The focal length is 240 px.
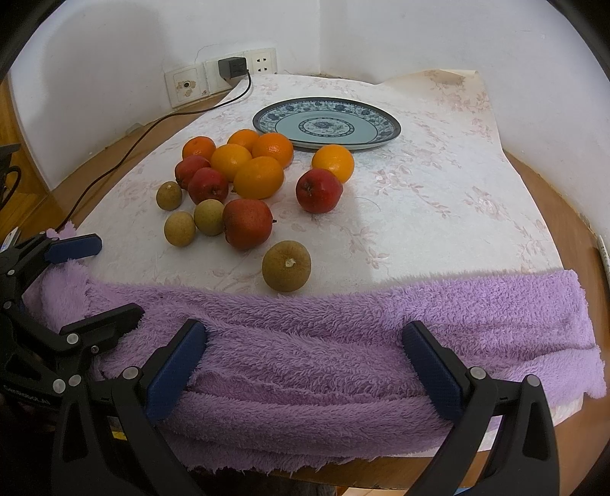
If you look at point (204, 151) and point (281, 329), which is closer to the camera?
point (281, 329)

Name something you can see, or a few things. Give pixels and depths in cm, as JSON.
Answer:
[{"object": "fruits", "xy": [252, 183], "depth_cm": 16.0}, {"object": "purple towel", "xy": [343, 336], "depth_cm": 10.5}, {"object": "empty blue-patterned plate", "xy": [326, 124], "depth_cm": 26.2}]

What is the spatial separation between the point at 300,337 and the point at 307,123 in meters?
0.258

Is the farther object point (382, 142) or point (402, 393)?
point (382, 142)

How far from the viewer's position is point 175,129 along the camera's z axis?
0.303m

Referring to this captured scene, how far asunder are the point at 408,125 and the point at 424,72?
0.195m

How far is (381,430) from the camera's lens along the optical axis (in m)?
0.064

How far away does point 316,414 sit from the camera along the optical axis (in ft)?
0.235

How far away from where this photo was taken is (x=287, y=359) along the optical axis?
9.2 centimetres

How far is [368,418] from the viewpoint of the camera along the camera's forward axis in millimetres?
69

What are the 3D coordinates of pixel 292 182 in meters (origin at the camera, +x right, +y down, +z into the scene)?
(-0.010, -0.061, 0.190)

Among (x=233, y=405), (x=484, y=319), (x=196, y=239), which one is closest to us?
(x=233, y=405)

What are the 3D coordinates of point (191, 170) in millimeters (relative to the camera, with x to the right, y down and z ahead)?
(-93, -70, 170)

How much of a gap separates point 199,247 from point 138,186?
14.3cm

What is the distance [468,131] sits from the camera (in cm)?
30.7

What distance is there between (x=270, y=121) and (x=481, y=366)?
1.027ft

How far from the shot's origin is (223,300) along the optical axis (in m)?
0.115

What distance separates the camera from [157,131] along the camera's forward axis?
31.1 cm
